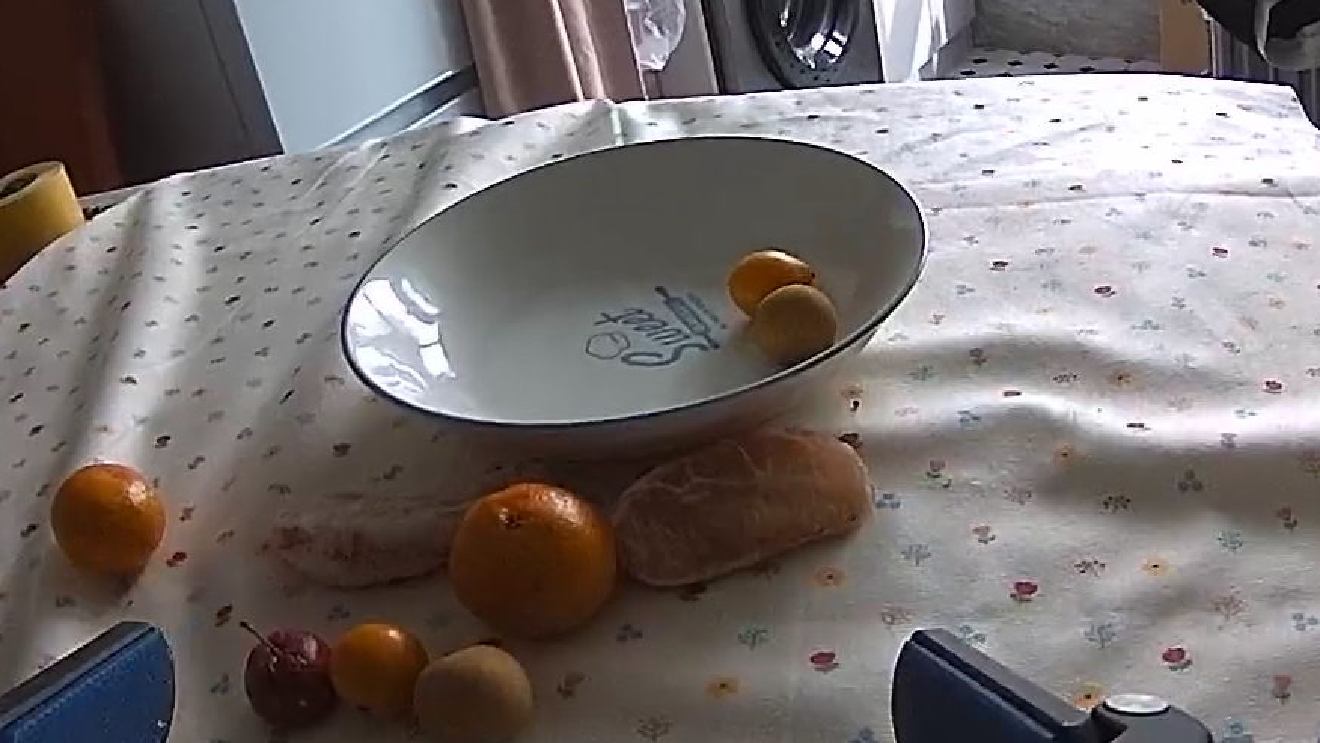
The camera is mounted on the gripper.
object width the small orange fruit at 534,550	4.3 centimetres
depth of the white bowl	43.5 centimetres
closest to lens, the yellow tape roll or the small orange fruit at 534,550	the small orange fruit
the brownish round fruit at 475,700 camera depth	25.9 centimetres
